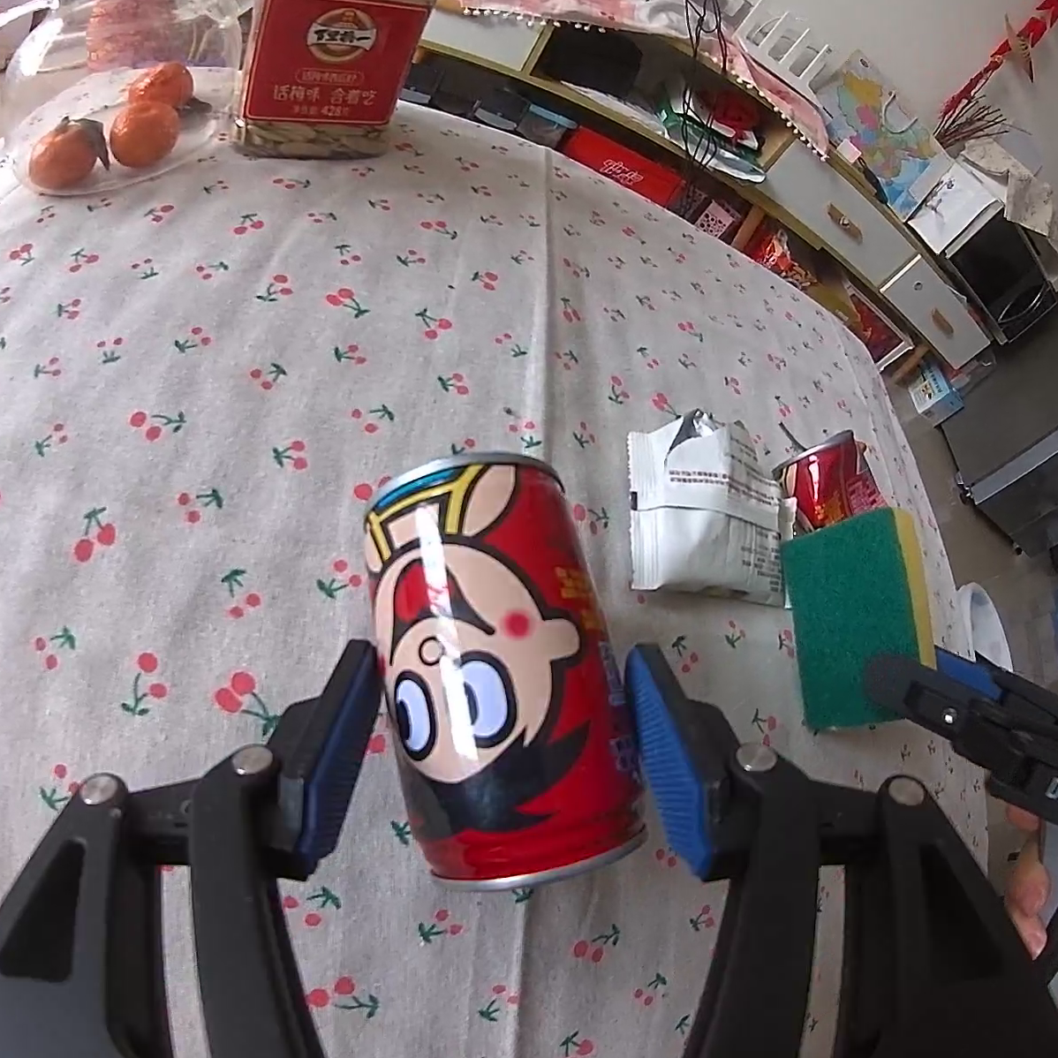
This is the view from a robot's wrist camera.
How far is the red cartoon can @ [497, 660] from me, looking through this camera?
9.6 centimetres
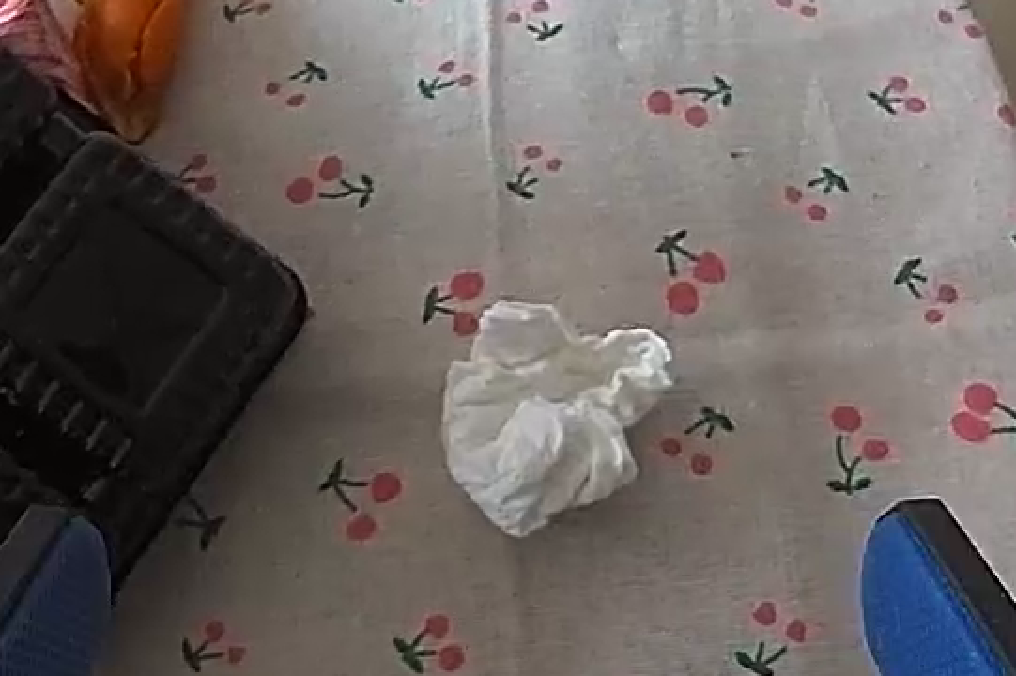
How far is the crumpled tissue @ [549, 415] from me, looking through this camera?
19.4 centimetres
